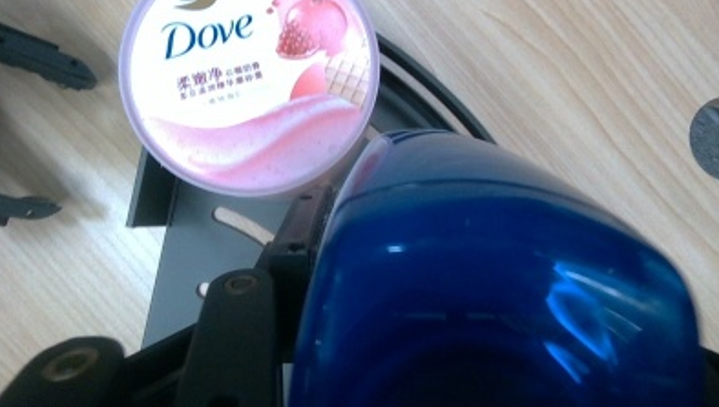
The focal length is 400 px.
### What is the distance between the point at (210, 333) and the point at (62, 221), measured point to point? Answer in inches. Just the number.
8.0

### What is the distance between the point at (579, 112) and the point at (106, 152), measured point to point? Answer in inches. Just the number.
10.4

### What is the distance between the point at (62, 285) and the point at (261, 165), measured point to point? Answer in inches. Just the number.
5.9

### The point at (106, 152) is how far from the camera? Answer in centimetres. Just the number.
21.5

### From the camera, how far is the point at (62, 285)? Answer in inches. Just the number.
8.3

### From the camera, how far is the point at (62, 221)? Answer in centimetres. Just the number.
21.3

